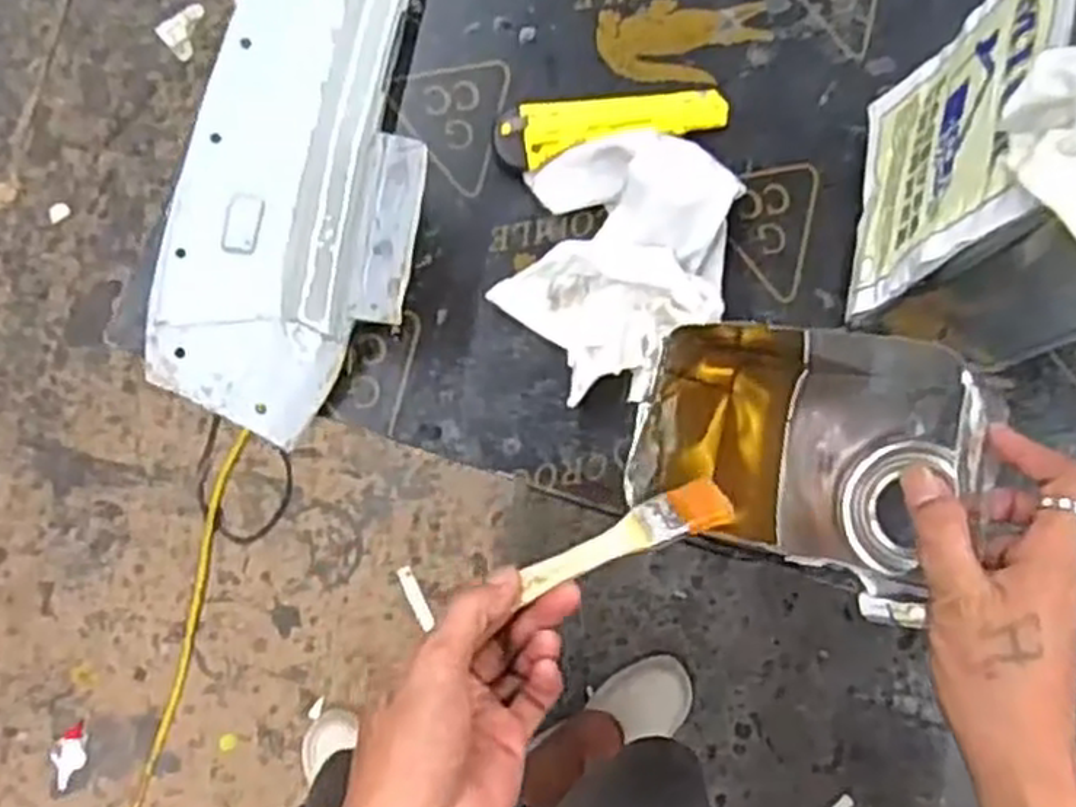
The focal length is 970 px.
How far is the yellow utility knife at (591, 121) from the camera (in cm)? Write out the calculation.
Edges: (493, 144), (722, 94)
Physical size across the view ≈ 14.3 cm
Size in the image = √((722 − 493)² + (144 − 94)²) = 234 px
Depth = focal length × physical size / size in the image = 970 × 14.3 / 234 = 59.3 cm
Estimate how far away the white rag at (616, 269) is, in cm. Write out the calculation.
Edges: (636, 131), (636, 401)
Physical size across the view ≈ 15.9 cm
Size in the image = 401 − 131 = 270 px
Depth = focal length × physical size / size in the image = 970 × 15.9 / 270 = 57.1 cm
